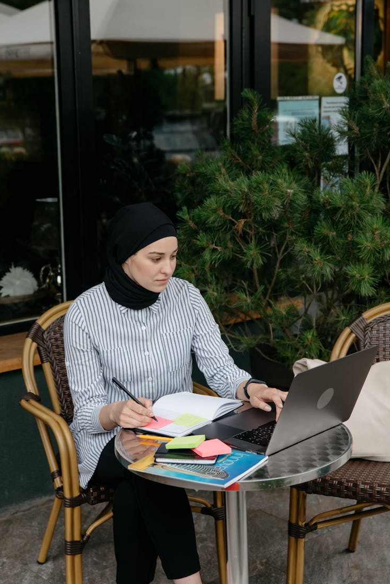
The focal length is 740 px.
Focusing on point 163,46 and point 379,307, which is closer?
point 379,307

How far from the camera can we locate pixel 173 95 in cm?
385

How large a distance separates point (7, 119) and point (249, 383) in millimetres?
1865

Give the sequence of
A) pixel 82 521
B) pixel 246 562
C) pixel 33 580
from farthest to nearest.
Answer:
pixel 82 521 → pixel 33 580 → pixel 246 562

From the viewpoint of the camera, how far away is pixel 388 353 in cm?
272

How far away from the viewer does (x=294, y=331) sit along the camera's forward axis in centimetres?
324

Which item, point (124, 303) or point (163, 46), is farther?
point (163, 46)

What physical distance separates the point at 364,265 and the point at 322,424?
36.2 inches

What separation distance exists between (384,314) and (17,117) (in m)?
1.88

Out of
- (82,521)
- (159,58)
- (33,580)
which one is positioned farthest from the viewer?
(159,58)

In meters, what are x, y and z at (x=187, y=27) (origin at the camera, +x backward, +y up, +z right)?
(-3.85, 1.38, -0.04)

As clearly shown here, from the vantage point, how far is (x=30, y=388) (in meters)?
2.50

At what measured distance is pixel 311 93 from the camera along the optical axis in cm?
434

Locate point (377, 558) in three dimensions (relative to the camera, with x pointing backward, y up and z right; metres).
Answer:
(-2.79, -1.01, 0.69)

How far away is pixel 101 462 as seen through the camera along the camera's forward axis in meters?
2.24

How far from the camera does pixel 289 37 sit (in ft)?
13.8

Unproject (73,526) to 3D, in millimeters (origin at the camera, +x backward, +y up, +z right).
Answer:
(-2256, -717, -373)

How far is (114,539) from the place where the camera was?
2074 millimetres

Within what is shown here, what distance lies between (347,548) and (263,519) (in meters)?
0.38

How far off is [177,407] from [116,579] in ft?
1.71

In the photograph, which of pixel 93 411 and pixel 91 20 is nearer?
pixel 93 411

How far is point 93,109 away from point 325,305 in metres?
1.40

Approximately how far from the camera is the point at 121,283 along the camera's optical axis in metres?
2.31
